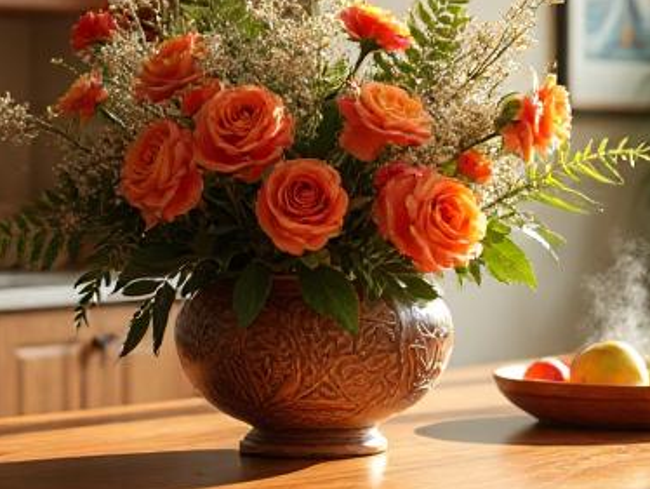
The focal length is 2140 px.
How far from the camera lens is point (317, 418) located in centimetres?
242

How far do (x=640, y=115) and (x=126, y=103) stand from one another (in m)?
3.51

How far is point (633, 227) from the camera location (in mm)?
5799

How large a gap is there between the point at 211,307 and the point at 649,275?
11.5ft

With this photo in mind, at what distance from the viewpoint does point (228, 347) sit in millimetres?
2387

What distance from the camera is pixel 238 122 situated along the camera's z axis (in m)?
2.28

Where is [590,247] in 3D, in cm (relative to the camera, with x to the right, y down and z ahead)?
(70, 1, 564)

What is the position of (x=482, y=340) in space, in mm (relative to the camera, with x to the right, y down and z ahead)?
(383, 233, 5203)

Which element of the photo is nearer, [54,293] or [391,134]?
[391,134]

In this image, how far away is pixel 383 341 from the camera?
2.39 m

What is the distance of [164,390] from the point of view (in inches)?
182

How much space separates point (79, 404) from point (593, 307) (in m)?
1.72

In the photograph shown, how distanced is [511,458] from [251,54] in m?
0.54

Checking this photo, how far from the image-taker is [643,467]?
234 centimetres

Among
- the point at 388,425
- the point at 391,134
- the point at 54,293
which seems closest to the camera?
the point at 391,134

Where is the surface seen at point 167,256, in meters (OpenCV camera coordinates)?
(-0.17, 0.01, 2.37)

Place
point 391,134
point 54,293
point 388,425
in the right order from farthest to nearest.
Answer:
point 54,293 > point 388,425 > point 391,134

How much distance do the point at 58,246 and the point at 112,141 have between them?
13 centimetres

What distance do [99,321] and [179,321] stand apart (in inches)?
79.3

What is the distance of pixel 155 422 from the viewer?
9.21ft

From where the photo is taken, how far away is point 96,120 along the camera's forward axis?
8.51 feet

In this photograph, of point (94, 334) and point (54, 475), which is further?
point (94, 334)

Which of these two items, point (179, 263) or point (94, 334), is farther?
point (94, 334)
